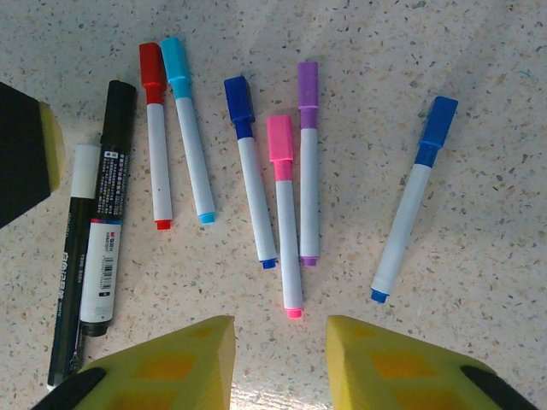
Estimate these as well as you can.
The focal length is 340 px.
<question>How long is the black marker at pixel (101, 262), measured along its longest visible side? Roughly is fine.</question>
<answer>Approximately 6 in.</answer>
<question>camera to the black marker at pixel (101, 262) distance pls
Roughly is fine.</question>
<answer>Approximately 7 in.</answer>
